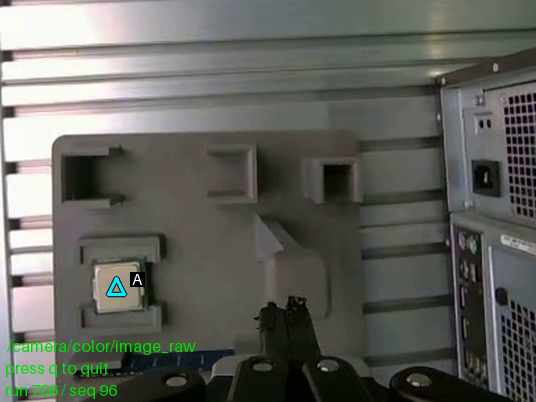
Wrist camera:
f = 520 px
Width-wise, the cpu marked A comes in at 34 mm.
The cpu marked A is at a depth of 350 mm.
